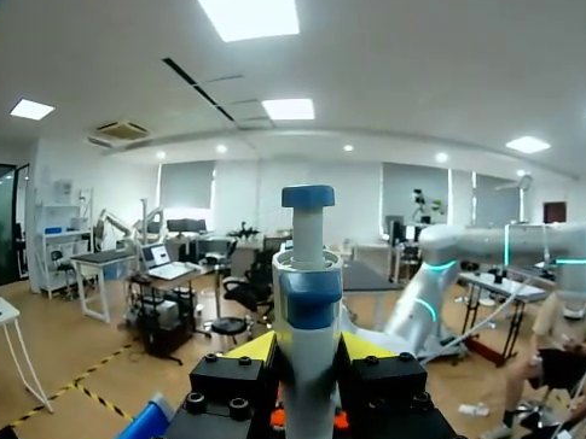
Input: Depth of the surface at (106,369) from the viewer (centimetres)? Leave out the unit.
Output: 144.7
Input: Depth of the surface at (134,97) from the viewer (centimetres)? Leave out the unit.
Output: 230.4
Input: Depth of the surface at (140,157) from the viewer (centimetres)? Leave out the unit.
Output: 477.2
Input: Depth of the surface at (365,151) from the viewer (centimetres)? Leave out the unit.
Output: 453.0
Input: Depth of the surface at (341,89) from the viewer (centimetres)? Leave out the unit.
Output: 245.6
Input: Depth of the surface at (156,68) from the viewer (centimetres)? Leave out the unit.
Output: 182.6
